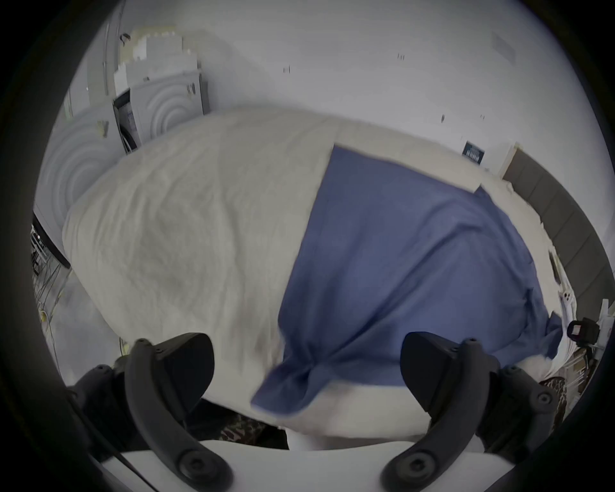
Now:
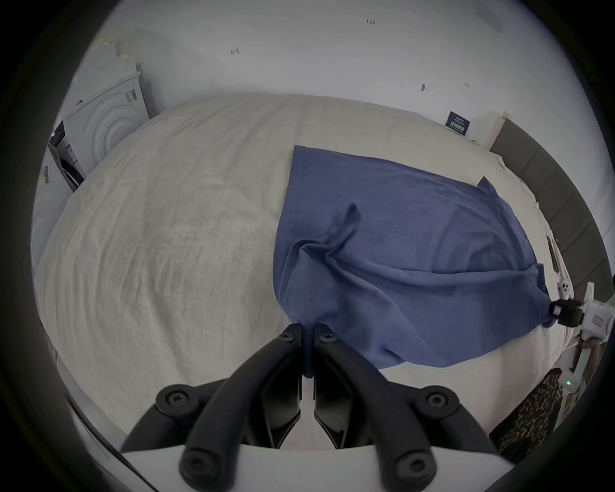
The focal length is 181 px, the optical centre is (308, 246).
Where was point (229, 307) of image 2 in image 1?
[284, 212]
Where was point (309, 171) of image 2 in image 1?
[343, 159]
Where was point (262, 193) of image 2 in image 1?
[311, 165]
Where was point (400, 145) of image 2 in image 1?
[413, 157]
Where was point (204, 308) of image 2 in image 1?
[265, 211]
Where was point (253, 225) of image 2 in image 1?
[305, 178]
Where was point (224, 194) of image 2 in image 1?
[285, 162]
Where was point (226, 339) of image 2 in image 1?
[278, 227]
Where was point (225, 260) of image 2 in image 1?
[284, 191]
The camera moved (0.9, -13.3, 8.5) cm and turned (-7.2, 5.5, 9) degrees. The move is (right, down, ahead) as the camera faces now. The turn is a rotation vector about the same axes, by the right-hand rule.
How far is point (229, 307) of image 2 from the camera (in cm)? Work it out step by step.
In image 1: (284, 212)
Lens distortion: too large to triangulate
Depth by eye ~ 16.1 cm
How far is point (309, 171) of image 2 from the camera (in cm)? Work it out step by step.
In image 1: (343, 159)
Lens distortion: too large to triangulate
Depth by eye ~ 27.0 cm
